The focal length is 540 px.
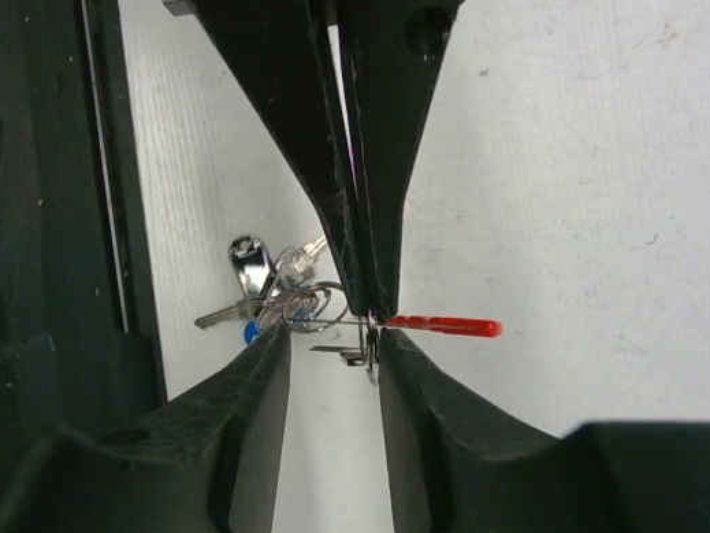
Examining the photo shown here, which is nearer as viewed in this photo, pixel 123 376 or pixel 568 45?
pixel 123 376

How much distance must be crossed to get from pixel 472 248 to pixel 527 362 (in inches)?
3.17

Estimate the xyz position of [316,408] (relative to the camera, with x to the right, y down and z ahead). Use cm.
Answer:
(-2.4, 8.8, 33.2)

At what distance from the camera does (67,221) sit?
12.67 inches

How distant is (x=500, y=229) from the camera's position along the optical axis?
34.4 cm

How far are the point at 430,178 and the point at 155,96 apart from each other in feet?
0.584

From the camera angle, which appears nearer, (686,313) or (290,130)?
(290,130)

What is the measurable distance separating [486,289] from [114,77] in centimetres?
26.8

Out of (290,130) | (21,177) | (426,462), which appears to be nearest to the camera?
(426,462)

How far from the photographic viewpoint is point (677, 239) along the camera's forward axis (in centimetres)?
35.5

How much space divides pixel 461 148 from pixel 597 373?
0.169 m

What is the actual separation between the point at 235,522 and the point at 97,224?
0.287 m

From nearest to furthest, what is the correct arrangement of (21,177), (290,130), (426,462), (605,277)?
(426,462), (290,130), (21,177), (605,277)

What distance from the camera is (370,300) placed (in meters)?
0.143

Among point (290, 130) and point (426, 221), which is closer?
point (290, 130)

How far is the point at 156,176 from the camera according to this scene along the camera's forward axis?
0.329 m

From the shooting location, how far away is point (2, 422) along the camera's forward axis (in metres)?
0.314

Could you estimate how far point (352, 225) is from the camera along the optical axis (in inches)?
4.88

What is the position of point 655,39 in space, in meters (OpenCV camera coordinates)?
(0.198, -0.150, 0.356)

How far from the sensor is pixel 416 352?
0.121 meters

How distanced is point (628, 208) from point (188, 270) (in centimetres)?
28.4

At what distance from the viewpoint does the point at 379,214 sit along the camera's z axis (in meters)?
0.120

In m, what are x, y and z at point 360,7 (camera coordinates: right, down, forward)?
(0.001, -0.040, 0.084)
